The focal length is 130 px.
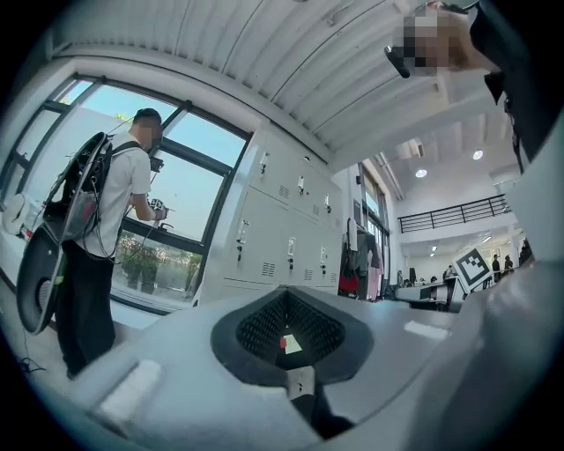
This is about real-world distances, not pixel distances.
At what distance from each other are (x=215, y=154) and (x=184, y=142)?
37.0 centimetres

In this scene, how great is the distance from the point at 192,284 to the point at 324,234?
3.944 feet

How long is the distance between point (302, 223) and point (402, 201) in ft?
25.087

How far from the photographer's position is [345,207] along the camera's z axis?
2110 mm

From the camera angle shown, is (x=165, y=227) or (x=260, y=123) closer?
(x=165, y=227)

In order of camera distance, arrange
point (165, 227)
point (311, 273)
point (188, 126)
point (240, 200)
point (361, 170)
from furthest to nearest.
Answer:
point (361, 170)
point (188, 126)
point (165, 227)
point (311, 273)
point (240, 200)

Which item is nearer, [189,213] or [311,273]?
[311,273]

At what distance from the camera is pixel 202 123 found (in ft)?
4.045

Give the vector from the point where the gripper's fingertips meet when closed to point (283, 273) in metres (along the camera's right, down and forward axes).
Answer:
(-0.012, 0.219, 0.564)

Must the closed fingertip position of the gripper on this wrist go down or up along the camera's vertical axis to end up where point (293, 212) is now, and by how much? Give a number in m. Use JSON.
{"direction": "up", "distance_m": 0.108}

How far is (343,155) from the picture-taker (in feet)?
5.991

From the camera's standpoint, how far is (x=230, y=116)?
131.2 cm

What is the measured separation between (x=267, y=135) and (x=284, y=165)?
228 millimetres

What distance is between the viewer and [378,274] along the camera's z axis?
1808 mm

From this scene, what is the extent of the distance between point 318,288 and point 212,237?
3.194ft

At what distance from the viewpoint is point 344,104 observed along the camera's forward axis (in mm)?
1220

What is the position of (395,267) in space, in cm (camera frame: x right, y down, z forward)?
(460.9, 189.5, 442.8)

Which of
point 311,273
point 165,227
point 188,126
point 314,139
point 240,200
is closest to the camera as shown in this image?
point 240,200

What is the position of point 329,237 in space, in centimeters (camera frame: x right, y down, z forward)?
(34.0, 11.8, 97.0)

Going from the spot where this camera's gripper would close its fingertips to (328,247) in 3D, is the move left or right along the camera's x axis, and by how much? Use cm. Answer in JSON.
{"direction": "right", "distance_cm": 31.8}

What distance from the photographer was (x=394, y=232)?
4.880 meters

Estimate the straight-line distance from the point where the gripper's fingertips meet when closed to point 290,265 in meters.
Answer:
0.605

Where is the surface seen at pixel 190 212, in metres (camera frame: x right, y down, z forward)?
(-0.847, -0.083, 1.067)

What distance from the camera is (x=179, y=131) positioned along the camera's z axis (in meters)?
1.068

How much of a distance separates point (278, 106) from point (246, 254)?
1.859m

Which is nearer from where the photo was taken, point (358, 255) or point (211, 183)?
point (211, 183)

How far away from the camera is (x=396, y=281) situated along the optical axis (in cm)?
418.5
